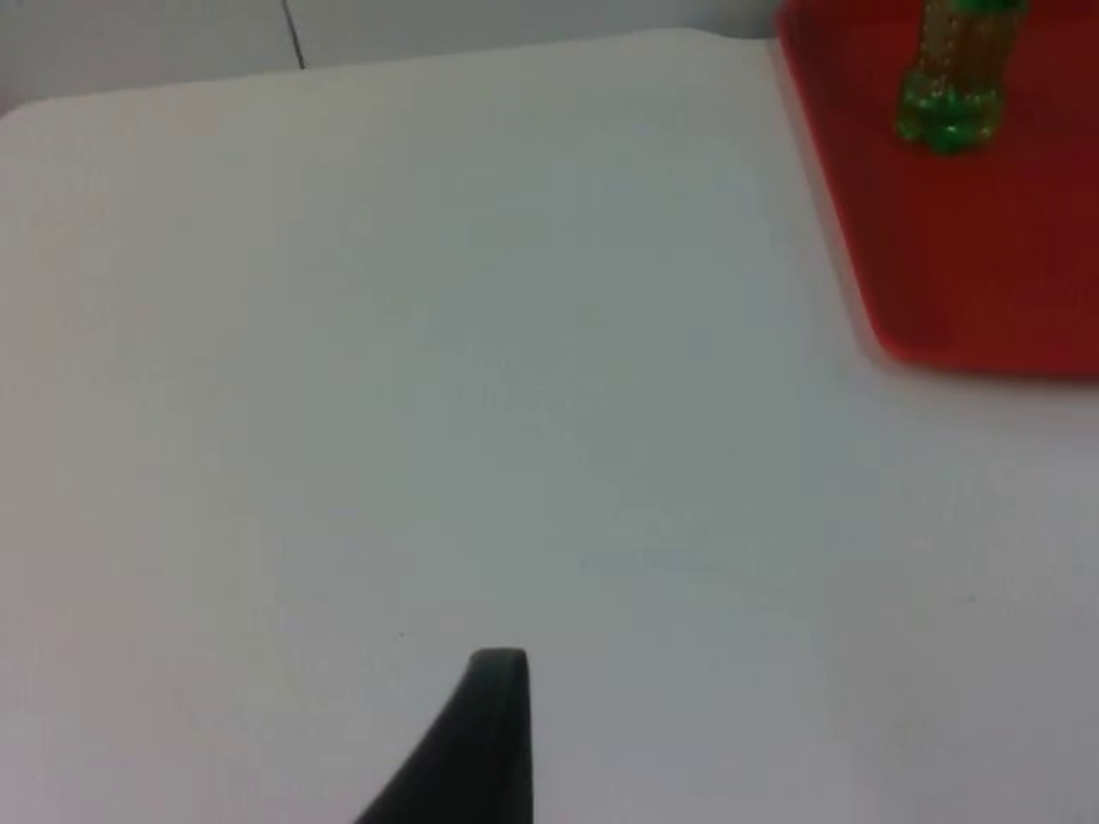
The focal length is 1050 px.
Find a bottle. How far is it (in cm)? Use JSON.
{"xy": [952, 90], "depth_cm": 60.7}
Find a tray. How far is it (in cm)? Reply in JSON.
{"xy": [974, 248], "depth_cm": 58.0}
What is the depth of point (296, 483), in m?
0.50
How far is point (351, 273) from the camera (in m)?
0.59
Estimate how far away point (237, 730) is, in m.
0.42
